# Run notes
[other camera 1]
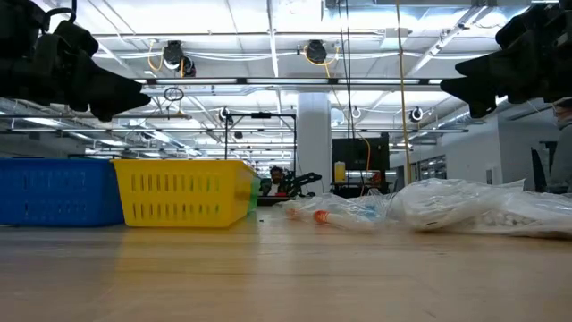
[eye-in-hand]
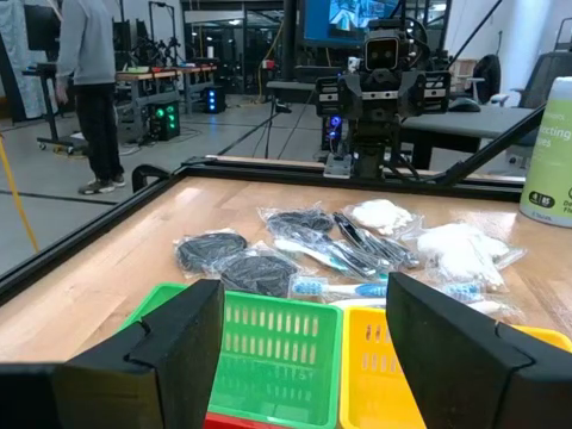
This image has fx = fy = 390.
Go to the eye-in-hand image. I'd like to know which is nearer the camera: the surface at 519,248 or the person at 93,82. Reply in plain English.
It's the surface at 519,248.
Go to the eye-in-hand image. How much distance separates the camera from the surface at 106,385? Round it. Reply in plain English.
It's roughly 4 cm from the lens.
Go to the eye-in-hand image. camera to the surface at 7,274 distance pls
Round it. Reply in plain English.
About 39 cm.
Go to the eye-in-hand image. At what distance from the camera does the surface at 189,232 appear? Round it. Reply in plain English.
The camera is 54 cm from the surface at 189,232.
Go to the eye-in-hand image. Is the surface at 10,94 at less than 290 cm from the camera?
no
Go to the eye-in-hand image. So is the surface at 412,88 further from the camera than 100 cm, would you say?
no
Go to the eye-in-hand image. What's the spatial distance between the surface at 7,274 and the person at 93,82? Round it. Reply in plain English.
Estimated: 277 cm.
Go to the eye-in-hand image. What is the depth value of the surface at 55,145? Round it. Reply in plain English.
It's roughly 451 cm from the lens.
